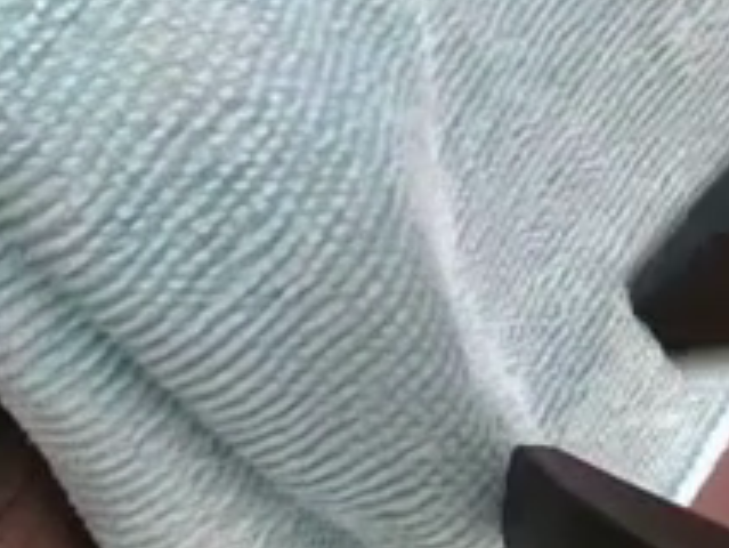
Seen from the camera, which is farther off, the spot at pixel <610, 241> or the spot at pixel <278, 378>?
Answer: spot at pixel <610, 241>
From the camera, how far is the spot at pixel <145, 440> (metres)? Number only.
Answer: 0.105
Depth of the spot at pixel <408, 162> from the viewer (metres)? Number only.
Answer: 0.116
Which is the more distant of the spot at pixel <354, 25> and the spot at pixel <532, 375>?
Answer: spot at pixel <532, 375>
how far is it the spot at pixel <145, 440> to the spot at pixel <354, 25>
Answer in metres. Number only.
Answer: 0.045
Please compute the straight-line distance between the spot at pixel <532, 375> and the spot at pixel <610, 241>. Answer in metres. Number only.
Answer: 0.024
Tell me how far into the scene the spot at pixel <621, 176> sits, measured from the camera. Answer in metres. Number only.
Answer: 0.164
